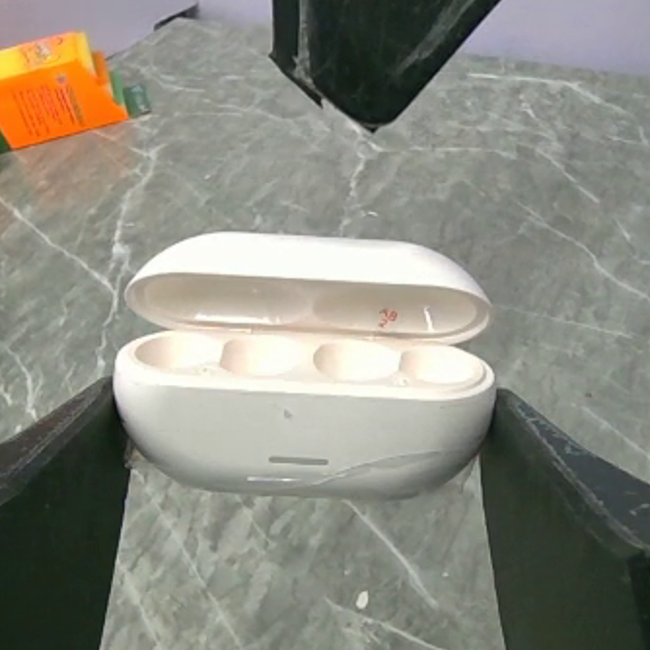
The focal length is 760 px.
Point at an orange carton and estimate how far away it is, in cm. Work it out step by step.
Pixel: (49, 88)
Edges: (32, 41), (58, 137)
Size in pixels = √((58 - 32)² + (137 - 41)²) = 99 px
Actual size ≈ 9.2 cm
Distance = focal length × actual size / size in pixels = 760 × 9.2 / 99 = 70.6 cm
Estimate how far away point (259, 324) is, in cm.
14.3
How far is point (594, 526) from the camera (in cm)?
8.2
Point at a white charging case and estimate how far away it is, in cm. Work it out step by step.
Pixel: (304, 374)
Edges: (120, 355), (493, 377)
Size in pixels = √((493 - 120)² + (377 - 355)²) = 374 px
Actual size ≈ 6.5 cm
Distance = focal length × actual size / size in pixels = 760 × 6.5 / 374 = 13.2 cm
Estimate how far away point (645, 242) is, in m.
0.485
